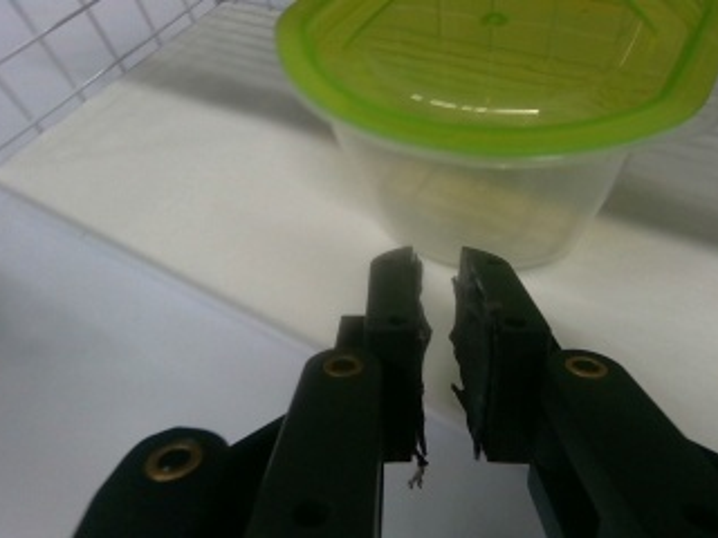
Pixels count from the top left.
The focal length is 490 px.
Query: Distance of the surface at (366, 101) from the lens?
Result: 105 millimeters
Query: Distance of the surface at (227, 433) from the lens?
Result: 142 millimeters
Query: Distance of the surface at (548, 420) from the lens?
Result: 71 millimeters
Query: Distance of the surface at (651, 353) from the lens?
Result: 124 millimeters
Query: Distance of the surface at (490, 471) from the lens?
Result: 127 millimeters
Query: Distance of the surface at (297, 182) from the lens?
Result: 182 millimeters
